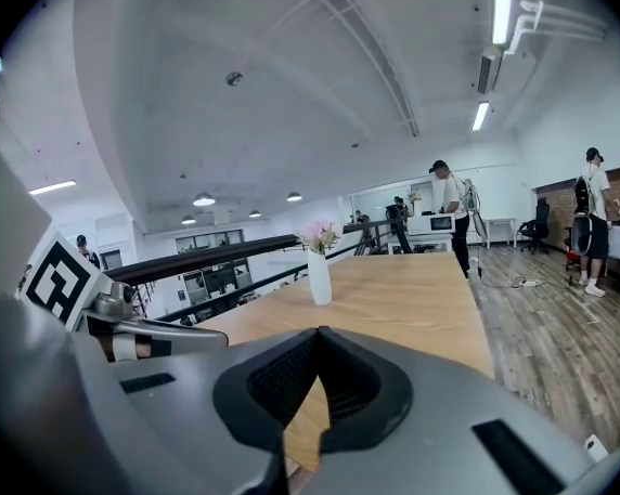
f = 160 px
Q1. What's the depth of the surface at <249, 159> in this frame? Use feet. Reply in plain English.
A1. Somewhere near 12.4 ft.

Q2. How far away from the viewer does the surface at <376, 126> sit? Use feet. Reply in plain English.
A2. The depth is 10.9 ft.

Q3. How far away does the surface at <327, 168> sit from the point where this was shot? Use feet. Reply in plain English.
A3. 16.5 ft.

Q4. For this image, is the camera closer to the surface at <267, 261> or not, when compared with the surface at <430, 245>?
A4. no

Q5. How far away from the viewer does the surface at <257, 261> sit? Use feet. Reply in plain English.
A5. About 19.7 ft from the camera.

Q6. What is the depth value of the surface at <299, 137>? Use feet. Reply in plain English.
A6. It's 11.2 ft away.

Q7. I'd like to know the distance between the surface at <376, 126> and the surface at <299, 137>. Use feet. Reply in plain English.
A7. approx 6.4 ft

